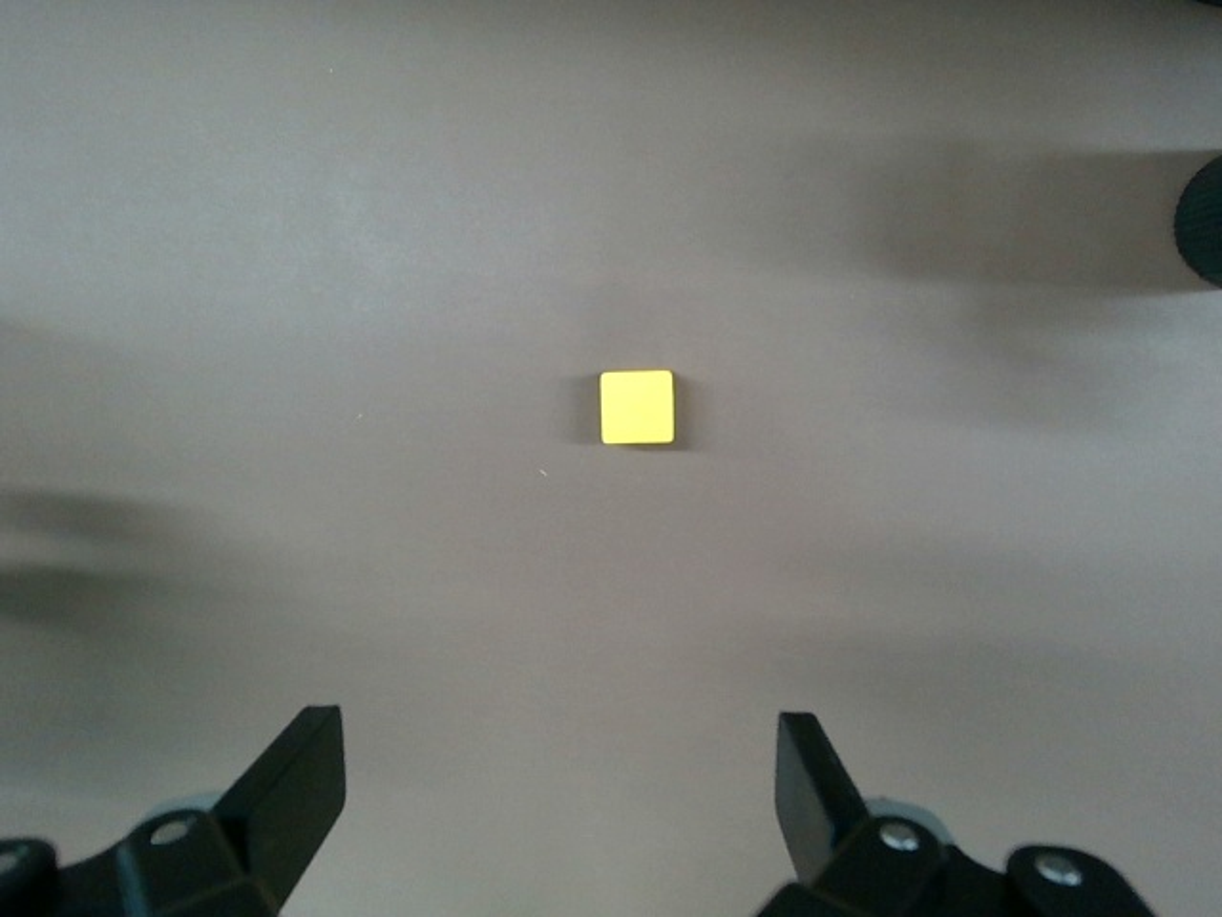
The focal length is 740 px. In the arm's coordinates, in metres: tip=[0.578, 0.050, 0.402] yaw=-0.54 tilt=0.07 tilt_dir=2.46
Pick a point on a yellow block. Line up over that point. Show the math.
Yellow block: at (638, 396)
Going straight down, the gripper lands at: (635, 482)
Error right in the image ≈ 0.004 m
Error up in the image ≈ 0.067 m
Image right, in the arm's axes = (cos(yaw), sin(yaw)) = (cos(-0.54), sin(-0.54)) = (0.858, -0.514)
Image up, in the arm's axes = (-sin(yaw), cos(yaw)) = (0.514, 0.858)
Move = error right * image right + error up * image up = 0.004 * (0.858, -0.514) + 0.067 * (0.514, 0.858) = (0.038, 0.055) m
Target = tip + move = (0.578, 0.050) + (0.038, 0.055) = (0.616, 0.105) m
Length of the move = sqrt(0.038^2 + 0.055^2) = 0.067 m
Lined up to begin with (within 0.02 m)? 0.067 >= 0.02, so no
